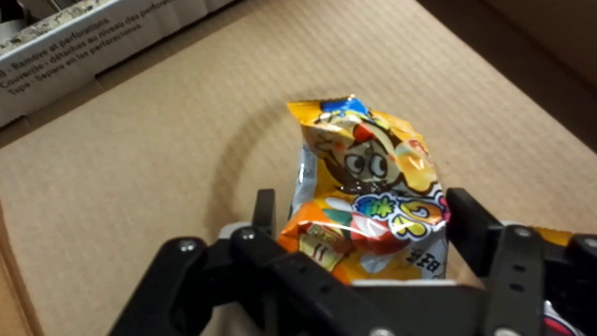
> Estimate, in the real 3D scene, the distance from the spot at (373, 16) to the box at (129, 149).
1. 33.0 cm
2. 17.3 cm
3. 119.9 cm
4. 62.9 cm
2
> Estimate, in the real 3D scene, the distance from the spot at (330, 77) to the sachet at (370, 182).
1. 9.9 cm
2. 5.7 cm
1
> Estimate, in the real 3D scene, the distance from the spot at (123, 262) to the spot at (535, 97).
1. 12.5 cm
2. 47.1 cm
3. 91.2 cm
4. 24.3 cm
4
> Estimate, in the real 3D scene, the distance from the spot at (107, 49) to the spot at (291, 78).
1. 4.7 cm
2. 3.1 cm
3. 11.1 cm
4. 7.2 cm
3
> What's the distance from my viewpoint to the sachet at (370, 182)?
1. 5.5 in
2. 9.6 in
1
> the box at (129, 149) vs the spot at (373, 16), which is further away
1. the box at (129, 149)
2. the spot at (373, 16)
2
